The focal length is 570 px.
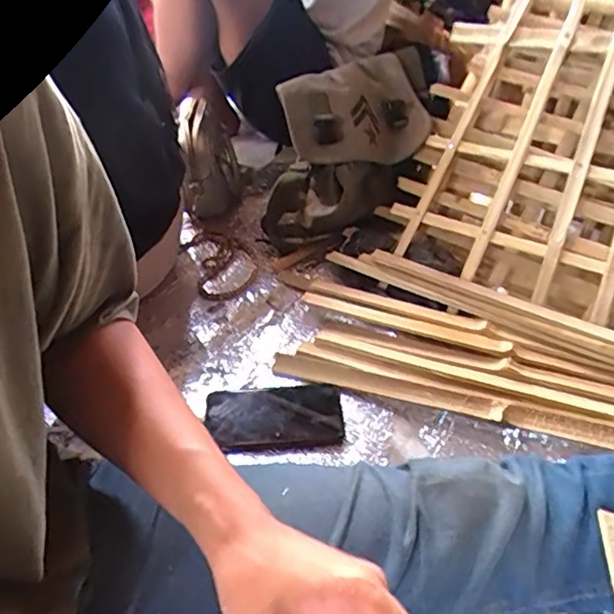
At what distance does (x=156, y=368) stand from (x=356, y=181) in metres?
0.555

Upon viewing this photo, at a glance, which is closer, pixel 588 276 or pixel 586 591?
pixel 586 591

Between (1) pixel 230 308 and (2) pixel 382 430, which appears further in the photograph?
(1) pixel 230 308

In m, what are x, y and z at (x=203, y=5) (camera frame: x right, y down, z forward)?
(-0.170, -0.495, 0.941)

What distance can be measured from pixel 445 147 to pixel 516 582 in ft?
2.000

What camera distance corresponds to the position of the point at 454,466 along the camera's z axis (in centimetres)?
48.0

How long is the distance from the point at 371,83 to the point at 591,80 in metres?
0.317

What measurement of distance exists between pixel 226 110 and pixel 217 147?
282 mm

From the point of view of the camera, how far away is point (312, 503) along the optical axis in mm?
444

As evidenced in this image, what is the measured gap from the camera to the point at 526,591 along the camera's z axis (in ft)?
1.485

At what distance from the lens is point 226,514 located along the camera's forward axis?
1.118 ft

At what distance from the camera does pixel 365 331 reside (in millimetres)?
778

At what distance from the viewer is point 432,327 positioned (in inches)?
29.85

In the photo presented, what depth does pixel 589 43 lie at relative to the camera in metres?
0.805

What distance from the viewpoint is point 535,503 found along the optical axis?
47.5 cm

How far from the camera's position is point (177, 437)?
37.5 cm

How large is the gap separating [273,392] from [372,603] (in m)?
0.408

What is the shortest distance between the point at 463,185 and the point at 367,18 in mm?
430

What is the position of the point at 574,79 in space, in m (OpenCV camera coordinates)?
(0.401, -0.340, 0.858)

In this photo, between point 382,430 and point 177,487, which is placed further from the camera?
point 382,430

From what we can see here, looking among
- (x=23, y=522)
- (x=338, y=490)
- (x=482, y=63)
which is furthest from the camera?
(x=482, y=63)

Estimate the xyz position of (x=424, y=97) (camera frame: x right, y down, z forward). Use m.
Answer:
(0.189, -0.338, 0.925)

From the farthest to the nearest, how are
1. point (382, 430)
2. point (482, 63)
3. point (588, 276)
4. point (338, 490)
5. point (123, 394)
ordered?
point (482, 63) → point (588, 276) → point (382, 430) → point (338, 490) → point (123, 394)
